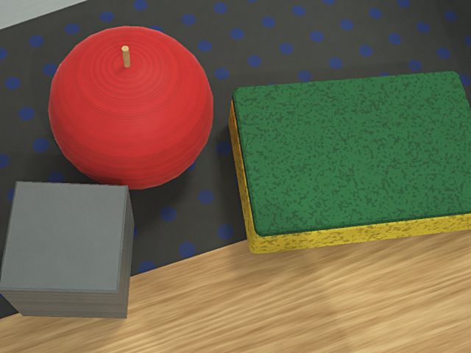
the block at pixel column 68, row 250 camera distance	22.7 cm
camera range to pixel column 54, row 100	24.7 cm
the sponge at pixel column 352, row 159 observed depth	26.9 cm
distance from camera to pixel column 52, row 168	28.8 cm
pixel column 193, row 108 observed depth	24.7 cm
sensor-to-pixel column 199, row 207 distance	28.6 cm
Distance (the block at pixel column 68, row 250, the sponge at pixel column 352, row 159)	12.4 cm
